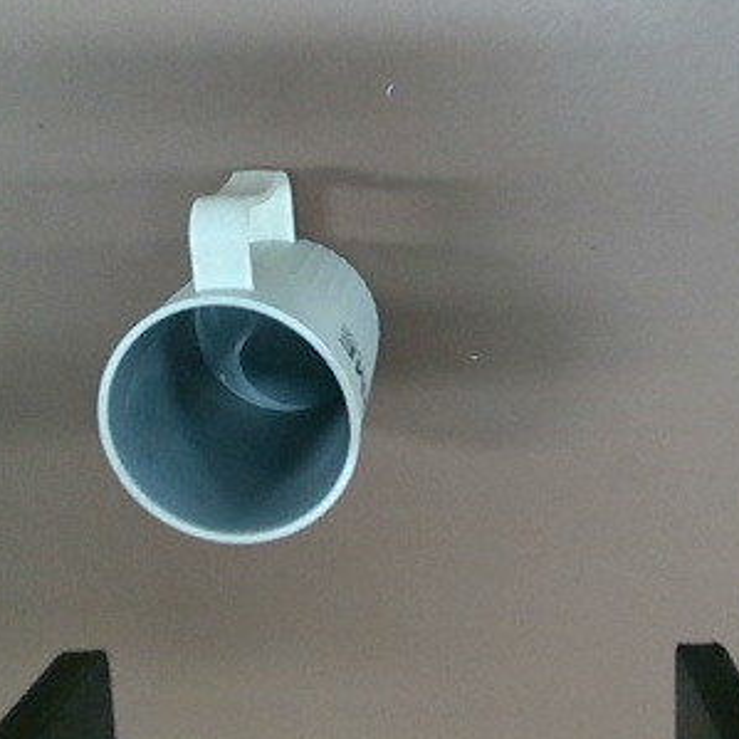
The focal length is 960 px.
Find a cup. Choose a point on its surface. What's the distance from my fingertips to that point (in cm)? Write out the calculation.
Where the fingertips would meet: at (398, 661), depth ≈ 16.4 cm
Cup: at (233, 396), depth ≈ 39.8 cm
Forward = object depth - fingertip depth = 39.8 - 16.4 = 23.4 cm
Right of the fingertips ≈ -8.4 cm
Down from the fingertips ≈ -2.5 cm
Total distance = √(forward² + right² + down²) = √(23.4² + (-8.4)² + (-2.5)²) = 25.0 cm
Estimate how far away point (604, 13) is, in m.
0.355
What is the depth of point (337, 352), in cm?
30.8
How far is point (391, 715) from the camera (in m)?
0.451
